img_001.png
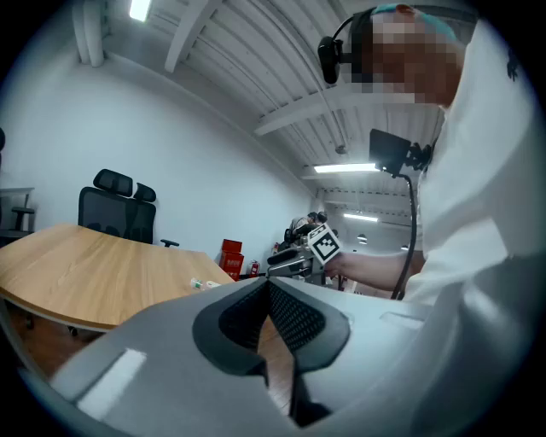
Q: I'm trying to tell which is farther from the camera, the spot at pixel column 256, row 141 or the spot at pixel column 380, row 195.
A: the spot at pixel column 380, row 195
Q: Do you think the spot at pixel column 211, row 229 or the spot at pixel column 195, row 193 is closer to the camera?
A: the spot at pixel column 195, row 193
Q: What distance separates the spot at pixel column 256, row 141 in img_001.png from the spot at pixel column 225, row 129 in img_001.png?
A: 0.50 meters
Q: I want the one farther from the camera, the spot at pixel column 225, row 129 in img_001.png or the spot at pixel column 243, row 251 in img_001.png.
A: the spot at pixel column 243, row 251 in img_001.png
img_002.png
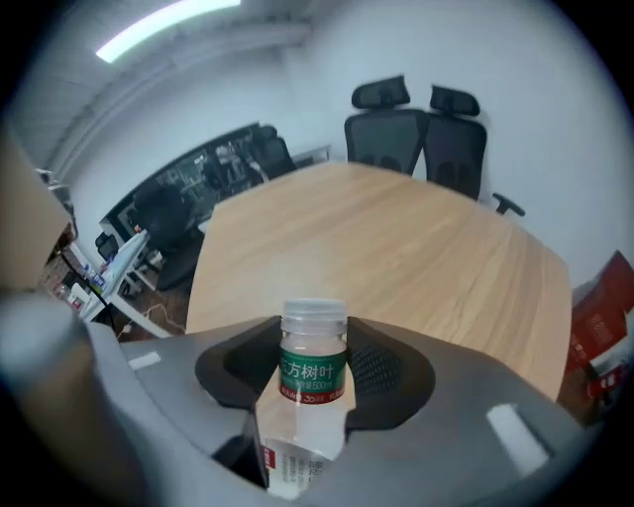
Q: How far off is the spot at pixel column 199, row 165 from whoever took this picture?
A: 1.75 meters
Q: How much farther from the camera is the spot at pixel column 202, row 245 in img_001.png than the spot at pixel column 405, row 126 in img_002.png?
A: 1.10 meters
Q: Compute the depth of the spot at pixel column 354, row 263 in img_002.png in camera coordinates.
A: 0.22 meters
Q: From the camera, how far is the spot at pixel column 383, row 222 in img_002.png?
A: 0.28 meters
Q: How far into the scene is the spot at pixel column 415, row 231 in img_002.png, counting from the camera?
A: 0.24 meters
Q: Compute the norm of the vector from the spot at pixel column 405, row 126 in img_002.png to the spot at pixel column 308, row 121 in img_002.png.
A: 1.82 meters
